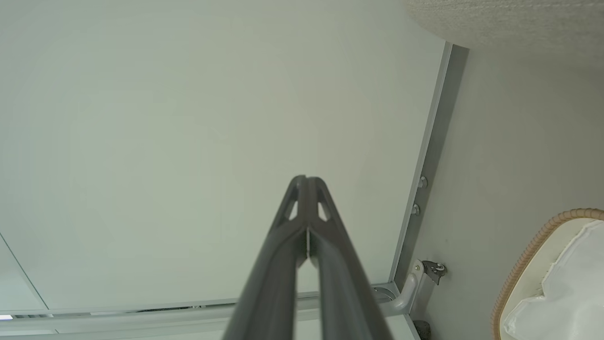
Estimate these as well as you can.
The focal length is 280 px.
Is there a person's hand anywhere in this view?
No, there is no hand in view.
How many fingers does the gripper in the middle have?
The gripper has two fingers.
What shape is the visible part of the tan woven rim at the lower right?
It is a curved band that bends around a rounded corner.
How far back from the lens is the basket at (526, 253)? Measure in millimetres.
370 millimetres
